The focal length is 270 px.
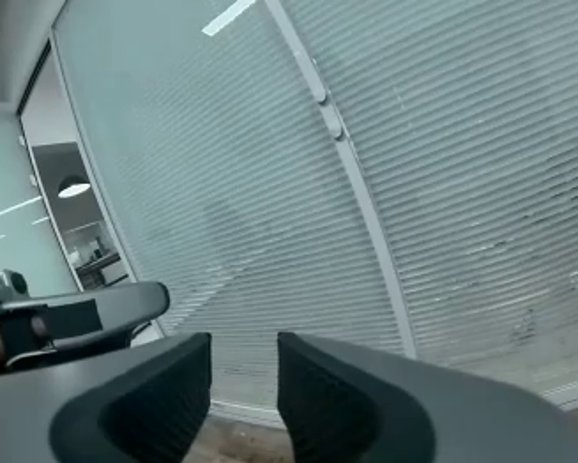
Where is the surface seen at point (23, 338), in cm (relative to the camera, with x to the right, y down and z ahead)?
(-14.3, 6.5, 10.0)

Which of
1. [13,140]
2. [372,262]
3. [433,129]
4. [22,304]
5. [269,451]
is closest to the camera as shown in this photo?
[22,304]

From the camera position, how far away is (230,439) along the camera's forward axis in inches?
46.42

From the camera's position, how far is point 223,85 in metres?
0.743

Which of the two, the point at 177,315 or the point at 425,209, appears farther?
the point at 177,315

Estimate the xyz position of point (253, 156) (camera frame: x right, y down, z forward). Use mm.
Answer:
(-105, -230, 789)

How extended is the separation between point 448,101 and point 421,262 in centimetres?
41.1

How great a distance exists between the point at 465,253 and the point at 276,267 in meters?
0.554

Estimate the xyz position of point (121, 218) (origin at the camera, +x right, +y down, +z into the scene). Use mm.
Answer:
(-805, -54, 1126)

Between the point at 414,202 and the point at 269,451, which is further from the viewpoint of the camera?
the point at 269,451

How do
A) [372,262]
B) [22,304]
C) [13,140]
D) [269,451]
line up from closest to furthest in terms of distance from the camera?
[22,304], [372,262], [269,451], [13,140]

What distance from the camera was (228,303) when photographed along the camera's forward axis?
3.349ft

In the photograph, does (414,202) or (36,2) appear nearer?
(414,202)

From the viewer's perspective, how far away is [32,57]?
1.045 metres

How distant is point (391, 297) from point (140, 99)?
3.661ft

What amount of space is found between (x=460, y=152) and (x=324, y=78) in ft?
1.281

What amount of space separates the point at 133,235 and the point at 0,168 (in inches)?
58.18

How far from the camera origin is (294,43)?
2.074 ft

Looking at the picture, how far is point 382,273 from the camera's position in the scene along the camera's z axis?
72.9 centimetres

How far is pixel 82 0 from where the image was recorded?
0.798 m

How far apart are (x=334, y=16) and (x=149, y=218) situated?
1007mm

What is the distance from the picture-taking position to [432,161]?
63.3 cm

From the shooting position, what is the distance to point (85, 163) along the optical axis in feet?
3.641
